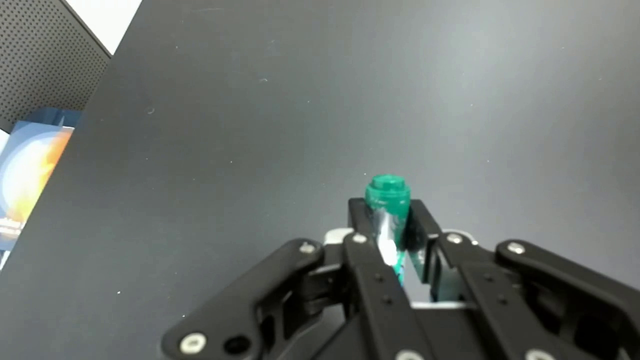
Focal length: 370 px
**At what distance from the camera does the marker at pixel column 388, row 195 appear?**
approx. 15.3cm

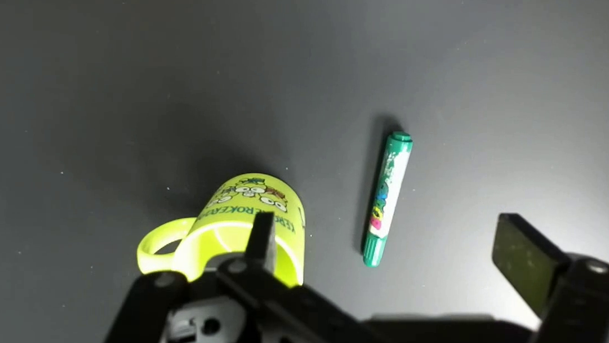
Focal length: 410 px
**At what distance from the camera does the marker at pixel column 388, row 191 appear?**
approx. 32.2cm

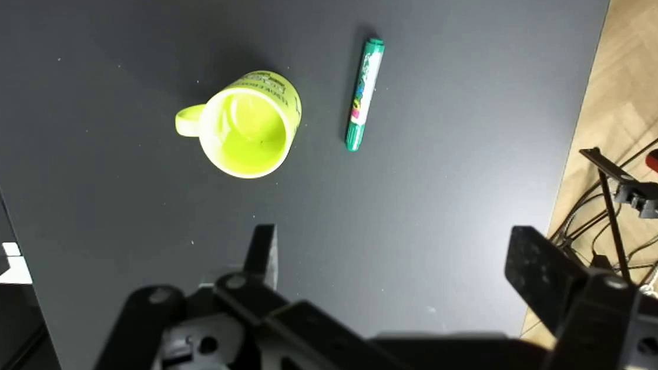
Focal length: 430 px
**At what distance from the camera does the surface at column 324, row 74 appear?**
approx. 46.4cm

